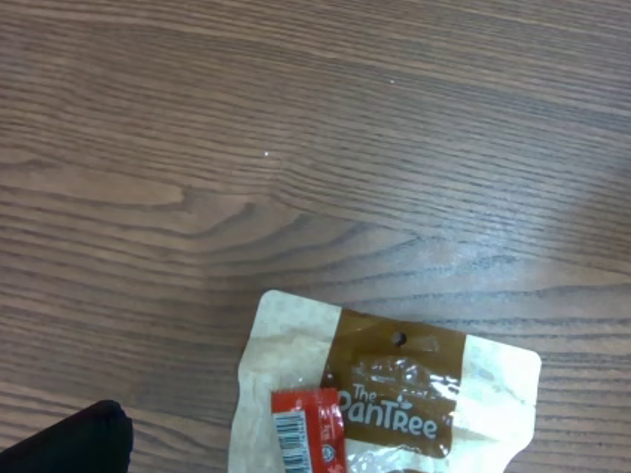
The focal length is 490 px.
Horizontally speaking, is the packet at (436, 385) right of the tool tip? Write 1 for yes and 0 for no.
1

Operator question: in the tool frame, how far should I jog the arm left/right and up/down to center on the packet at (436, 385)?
right: 0.031 m, down: 0.094 m

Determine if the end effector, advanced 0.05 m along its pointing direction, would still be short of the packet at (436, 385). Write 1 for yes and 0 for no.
1

